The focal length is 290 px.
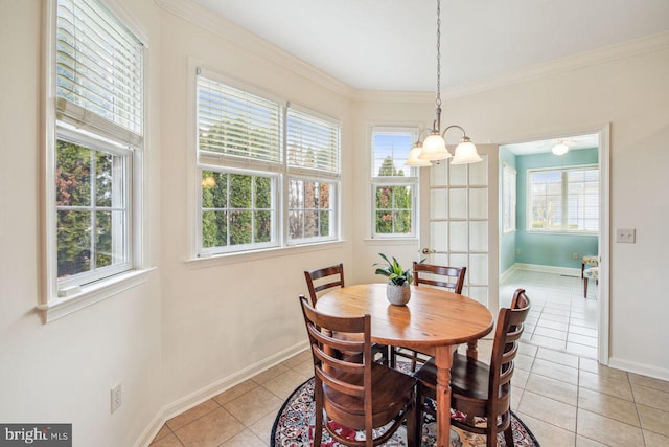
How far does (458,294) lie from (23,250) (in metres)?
2.33

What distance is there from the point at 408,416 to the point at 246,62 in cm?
275

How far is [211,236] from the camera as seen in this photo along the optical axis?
2.26 meters

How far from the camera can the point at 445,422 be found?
1.39 m

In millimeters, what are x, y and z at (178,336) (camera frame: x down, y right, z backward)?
(782, -1082, -2010)

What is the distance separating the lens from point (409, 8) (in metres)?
2.08

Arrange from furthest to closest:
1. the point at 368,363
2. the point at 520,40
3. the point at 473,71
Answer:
the point at 473,71 → the point at 520,40 → the point at 368,363

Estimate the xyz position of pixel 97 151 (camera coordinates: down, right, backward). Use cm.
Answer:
(-37, -120, -147)

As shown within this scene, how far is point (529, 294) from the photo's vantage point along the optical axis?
4859 mm

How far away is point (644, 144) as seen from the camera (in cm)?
247

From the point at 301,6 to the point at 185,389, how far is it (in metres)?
2.83

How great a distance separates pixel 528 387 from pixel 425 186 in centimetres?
202

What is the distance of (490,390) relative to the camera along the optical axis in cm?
135

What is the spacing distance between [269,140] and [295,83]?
2.30ft

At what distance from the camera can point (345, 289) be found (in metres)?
2.24

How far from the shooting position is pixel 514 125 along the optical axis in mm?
3092

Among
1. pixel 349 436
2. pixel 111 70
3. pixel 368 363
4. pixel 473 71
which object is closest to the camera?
pixel 368 363

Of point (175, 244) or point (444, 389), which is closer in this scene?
point (444, 389)

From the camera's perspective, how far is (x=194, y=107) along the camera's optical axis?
2088mm

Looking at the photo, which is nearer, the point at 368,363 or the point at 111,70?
the point at 368,363

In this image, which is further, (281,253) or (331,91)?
(331,91)

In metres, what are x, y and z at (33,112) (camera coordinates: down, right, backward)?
(-0.39, -1.06, -1.03)

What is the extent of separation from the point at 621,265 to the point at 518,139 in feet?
4.84
